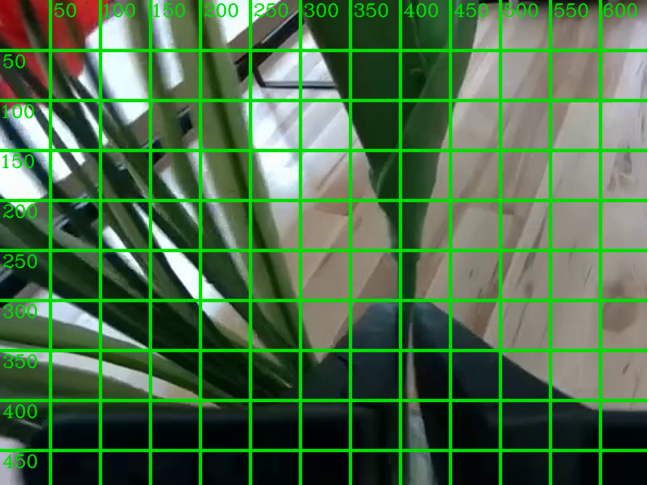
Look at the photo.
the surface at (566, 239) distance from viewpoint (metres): 0.272
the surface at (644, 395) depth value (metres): 0.199
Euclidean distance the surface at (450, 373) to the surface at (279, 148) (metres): 0.407
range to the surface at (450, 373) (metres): 0.074
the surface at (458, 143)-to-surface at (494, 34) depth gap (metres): 0.108
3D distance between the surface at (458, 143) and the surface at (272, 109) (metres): 0.239
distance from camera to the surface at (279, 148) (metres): 0.458
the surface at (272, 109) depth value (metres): 0.518
